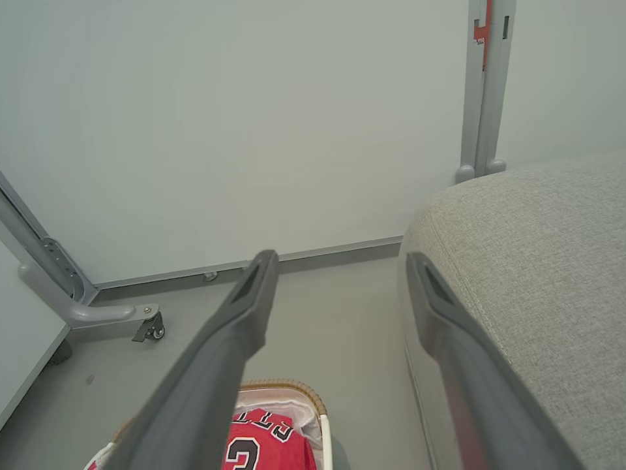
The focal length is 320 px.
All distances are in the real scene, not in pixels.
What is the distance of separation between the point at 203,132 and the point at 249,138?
0.088m

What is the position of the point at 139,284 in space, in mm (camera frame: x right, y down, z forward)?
(-502, 145, 946)

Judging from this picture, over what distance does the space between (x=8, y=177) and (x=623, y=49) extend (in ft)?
4.019

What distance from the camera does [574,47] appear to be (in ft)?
1.715

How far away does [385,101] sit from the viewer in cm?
58.9

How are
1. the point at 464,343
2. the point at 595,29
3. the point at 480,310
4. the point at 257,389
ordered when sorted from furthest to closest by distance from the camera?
the point at 595,29 → the point at 257,389 → the point at 480,310 → the point at 464,343

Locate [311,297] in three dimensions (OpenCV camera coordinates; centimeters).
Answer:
(-0.3, 15.0, 76.0)

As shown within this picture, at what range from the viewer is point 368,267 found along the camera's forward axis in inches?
31.56

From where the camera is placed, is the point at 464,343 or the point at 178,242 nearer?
the point at 464,343

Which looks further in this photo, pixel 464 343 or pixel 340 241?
pixel 340 241

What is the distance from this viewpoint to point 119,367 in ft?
2.345

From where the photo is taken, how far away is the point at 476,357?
67 millimetres

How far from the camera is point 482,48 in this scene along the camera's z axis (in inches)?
21.06

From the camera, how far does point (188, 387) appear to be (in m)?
0.064

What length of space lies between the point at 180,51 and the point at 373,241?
545 mm

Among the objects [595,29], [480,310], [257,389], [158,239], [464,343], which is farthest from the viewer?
[158,239]

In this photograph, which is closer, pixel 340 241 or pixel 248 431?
pixel 248 431

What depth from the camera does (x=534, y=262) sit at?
0.853ft

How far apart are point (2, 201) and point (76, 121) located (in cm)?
25.3

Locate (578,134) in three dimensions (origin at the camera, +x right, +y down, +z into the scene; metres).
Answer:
(0.539, -0.205, 0.607)

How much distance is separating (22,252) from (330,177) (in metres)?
0.649

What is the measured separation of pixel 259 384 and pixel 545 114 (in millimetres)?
702

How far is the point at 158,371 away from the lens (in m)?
0.681
